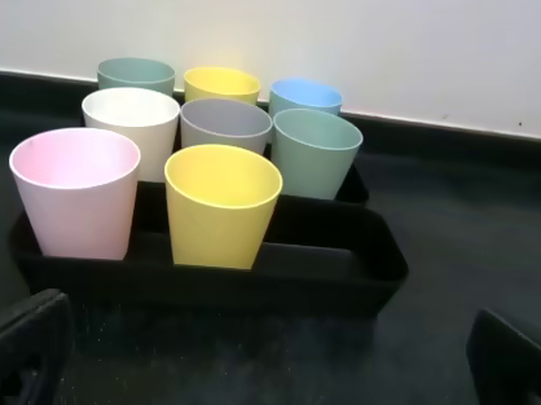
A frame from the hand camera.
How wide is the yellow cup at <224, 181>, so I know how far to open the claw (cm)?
6.4 cm
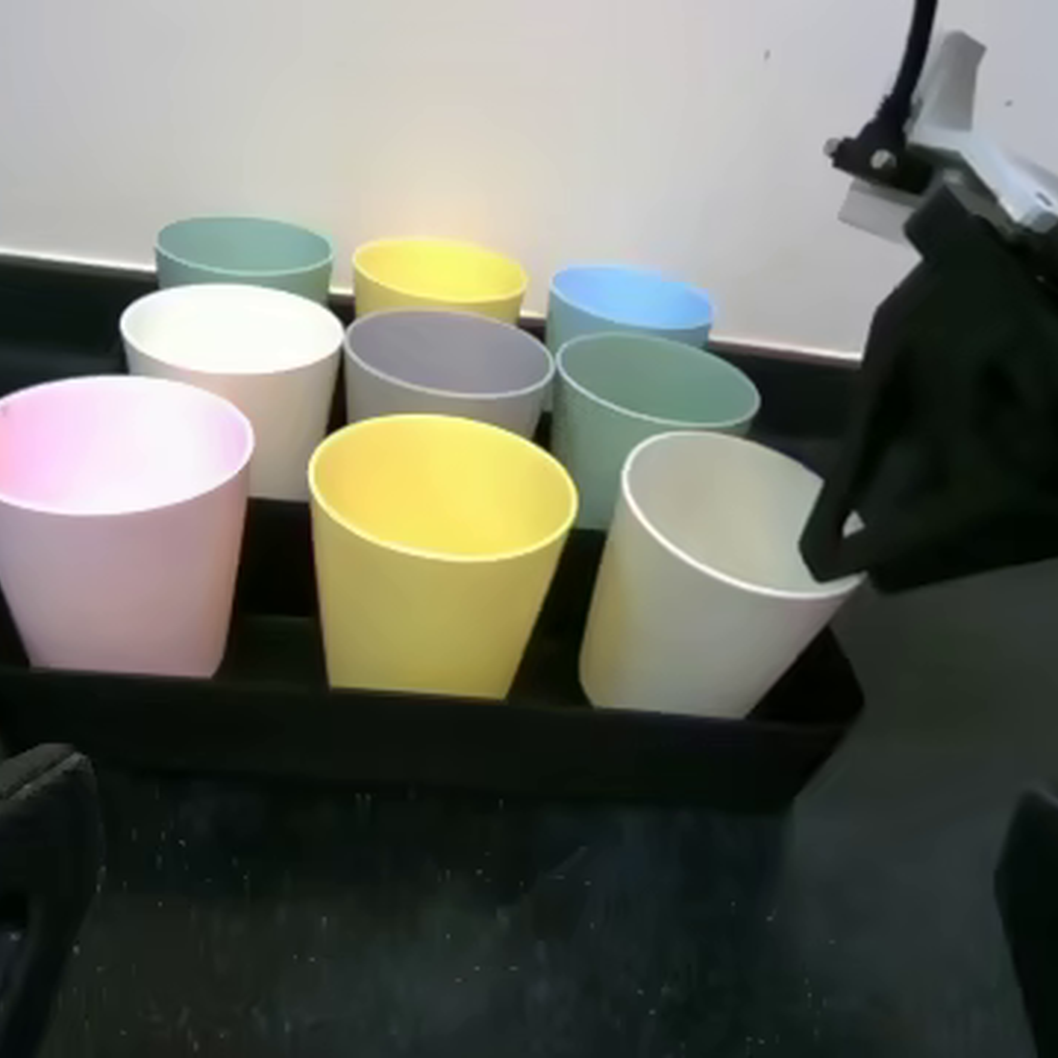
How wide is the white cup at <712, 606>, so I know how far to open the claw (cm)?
6.5 cm
